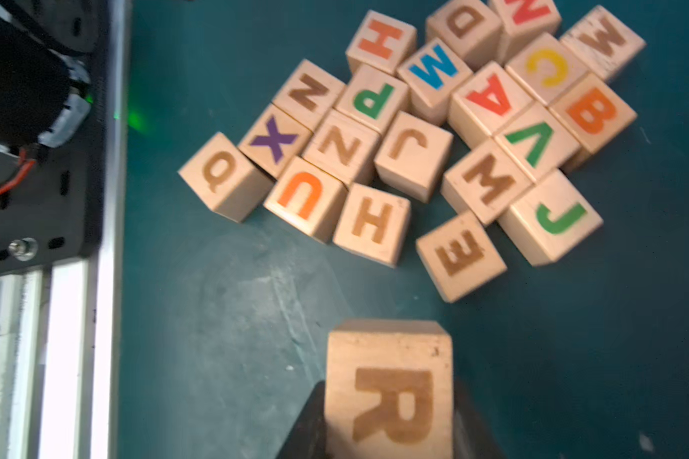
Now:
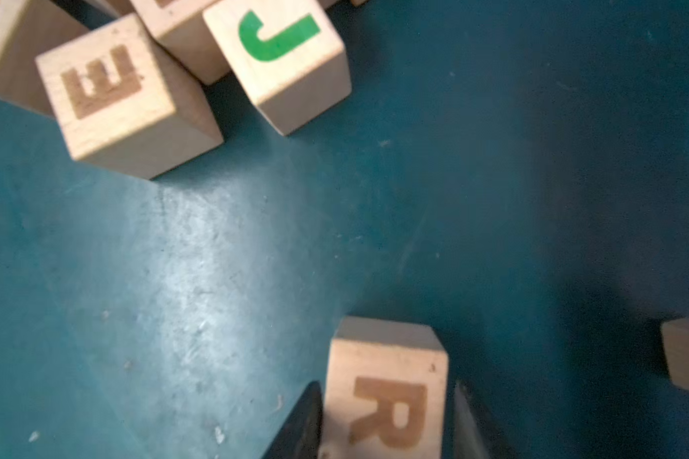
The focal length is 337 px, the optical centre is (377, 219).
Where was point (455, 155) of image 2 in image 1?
[658, 270]
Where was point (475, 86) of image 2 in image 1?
[662, 220]
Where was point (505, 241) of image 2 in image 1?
out of view
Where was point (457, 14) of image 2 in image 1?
[639, 172]
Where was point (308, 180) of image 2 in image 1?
[556, 294]
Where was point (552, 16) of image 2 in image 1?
out of view
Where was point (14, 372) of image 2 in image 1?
hidden
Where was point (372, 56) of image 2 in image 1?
hidden
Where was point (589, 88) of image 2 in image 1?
out of view
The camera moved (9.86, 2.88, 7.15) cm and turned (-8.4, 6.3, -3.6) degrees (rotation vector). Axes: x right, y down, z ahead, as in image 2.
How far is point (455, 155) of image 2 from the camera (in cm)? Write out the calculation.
In image 1: (658, 270)
Lens distortion: small
Without the rotation = (658, 270) rotated by (8.4, -6.3, 3.6) degrees = (595, 233)
Parallax in x = 595 - 455 = 140 px
Pixels from centre = 595 - 377 = 218 px
Depth = (focal length * move right - pixels from centre * move ahead) / parallax = (337 * 9.86 - 218 * 7.15) / 140 = (3322.82 - 1558.7) / 140 = 1764.12 / 140 = 12.6 cm
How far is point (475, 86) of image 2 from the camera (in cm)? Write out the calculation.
In image 1: (662, 220)
Lens distortion: small, but non-square pixels can throw off triangulation
Estimated depth ~ 12.7 cm
